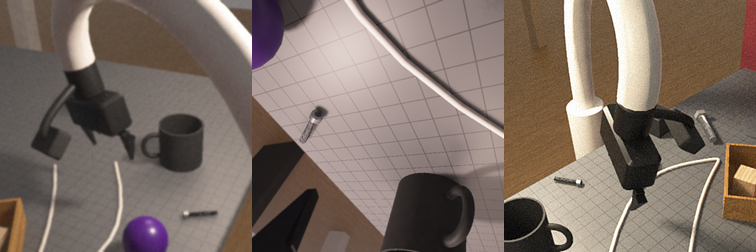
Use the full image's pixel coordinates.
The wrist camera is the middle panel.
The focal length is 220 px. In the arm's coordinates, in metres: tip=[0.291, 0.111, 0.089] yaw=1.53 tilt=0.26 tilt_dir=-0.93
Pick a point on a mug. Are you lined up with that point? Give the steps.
Mug: at (429, 215)
Spot straight below the gripper: (446, 82)
Error right in the picture ~ 0.002 m
Error up in the picture ~ -0.118 m
Picture right, in the arm's axes = (cos(yaw), sin(yaw)) = (cos(1.53), sin(1.53)) = (0.041, 0.999)
Picture up, in the arm's axes = (-sin(yaw), cos(yaw)) = (-0.999, 0.041)
Move = error right * picture right + error up * picture up = 0.002 * (0.041, 0.999) + (-0.118) * (-0.999, 0.041) = (0.118, -0.003) m
New position = tip + move = (0.291, 0.111) + (0.118, -0.003) = (0.409, 0.108) m
Distance to move = sqrt(0.118**2 + (-0.003)**2) = 0.118 m
Lined up (within 0.02 m)? 0.118 >= 0.02, so no
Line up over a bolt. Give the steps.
Bolt: at (314, 121)
Spot straight below the gripper: (446, 82)
Error right in the picture ~ -0.120 m
Error up in the picture ~ -0.051 m
Picture right, in the arm's axes = (cos(yaw), sin(yaw)) = (cos(1.53), sin(1.53)) = (0.041, 0.999)
Picture up, in the arm's axes = (-sin(yaw), cos(yaw)) = (-0.999, 0.041)
Move = error right * picture right + error up * picture up = -0.120 * (0.041, 0.999) + (-0.051) * (-0.999, 0.041) = (0.046, -0.122) m
New position = tip + move = (0.291, 0.111) + (0.046, -0.122) = (0.337, -0.011) m
Distance to move = sqrt(0.046**2 + (-0.122)**2) = 0.130 m
Lined up to begin with (within 0.02 m)? 0.130 >= 0.02, so no
